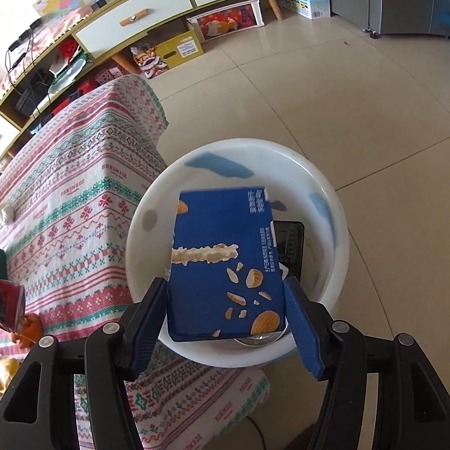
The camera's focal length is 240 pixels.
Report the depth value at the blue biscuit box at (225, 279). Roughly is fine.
0.11 m

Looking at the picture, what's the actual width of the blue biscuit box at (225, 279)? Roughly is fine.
0.05 m

